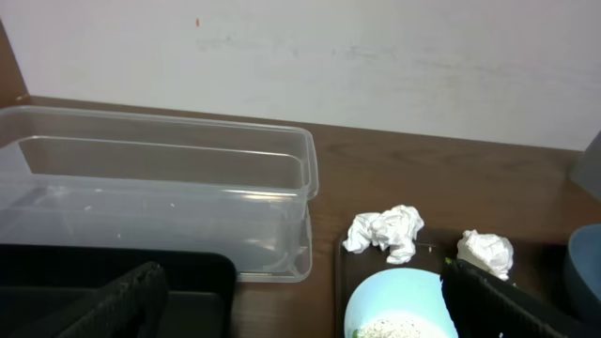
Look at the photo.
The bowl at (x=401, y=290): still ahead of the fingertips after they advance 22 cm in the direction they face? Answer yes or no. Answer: No
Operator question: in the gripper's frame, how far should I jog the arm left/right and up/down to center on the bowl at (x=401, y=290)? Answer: Right by 3.2 in; down by 5.0 in
